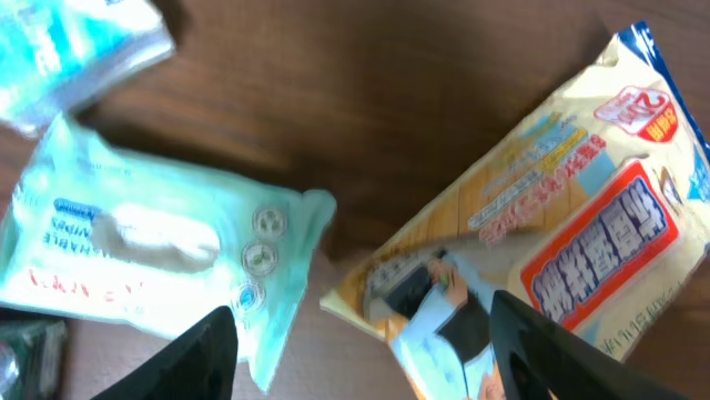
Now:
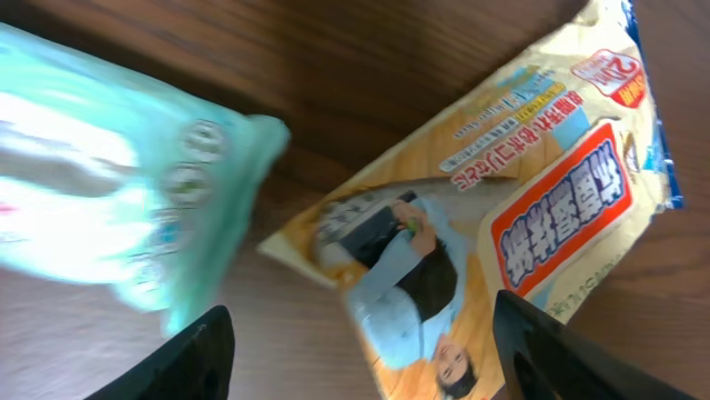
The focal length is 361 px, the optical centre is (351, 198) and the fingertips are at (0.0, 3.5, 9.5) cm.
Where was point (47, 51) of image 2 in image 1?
[157, 169]
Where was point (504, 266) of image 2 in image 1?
[539, 308]
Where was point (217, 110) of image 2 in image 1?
[277, 193]
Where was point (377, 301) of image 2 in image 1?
[419, 347]
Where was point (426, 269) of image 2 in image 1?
[461, 317]
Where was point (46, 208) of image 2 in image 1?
[162, 284]
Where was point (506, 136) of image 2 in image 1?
[530, 187]
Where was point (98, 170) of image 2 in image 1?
[196, 252]
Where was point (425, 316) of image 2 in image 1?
[466, 359]
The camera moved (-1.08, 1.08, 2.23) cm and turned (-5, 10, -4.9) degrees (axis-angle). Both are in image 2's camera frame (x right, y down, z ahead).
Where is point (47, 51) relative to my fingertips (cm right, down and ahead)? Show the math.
Match in image 1: (157, 169)
Lens distortion: small
With the camera's turn undone = (157, 169) rotated by (5, -10, 4.9) degrees = (68, 110)
Parallax in y = 110 - 51 = 59 px
Pixels from centre = 110 - 198 = -88 px
Depth = (focal length * move down - pixels from centre * move ahead) / parallax = (361 * 1.08 - (-88) * 2.23) / 59 = (389.88 - (-196.24)) / 59 = 586.12 / 59 = 9.9 cm
Right of the camera = (x - centre x) * depth / focal length = (47 - 351) * 9.9 / 361 = -8.3 cm
Down from the camera = (y - centre y) * depth / focal length = (51 - 198) * 9.9 / 361 = -4.0 cm
Offset = (right, down, depth) - fingertips = (-8.3, -4.0, 9.9) - (0.0, 3.5, 9.5) = (-8.3, -7.5, 0.4) cm
Between the fingers? no
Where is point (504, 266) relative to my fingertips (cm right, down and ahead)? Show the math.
Match in image 1: (539, 308)
Lens distortion: small
With the camera's turn undone = (539, 308) rotated by (5, -10, 4.9) degrees = (454, 280)
Parallax in x = 454 - 504 = -50 px
Pixels from centre = 454 - 351 = 103 px
Depth = (focal length * move right - pixels from centre * move ahead) / parallax = (361 * (-1.08) - 103 * 2.23) / (-50) = (-389.88 - 229.69) / (-50) = -619.57 / (-50) = 12.4 cm
Right of the camera = (x - centre x) * depth / focal length = (504 - 351) * 12.4 / 361 = 5.3 cm
Down from the camera = (y - centre y) * depth / focal length = (266 - 198) * 12.4 / 361 = 2.3 cm
Offset = (right, down, depth) - fingertips = (5.3, 2.3, 12.4) - (0.0, 3.5, 9.5) = (5.3, -1.2, 2.9) cm
Between the fingers? no
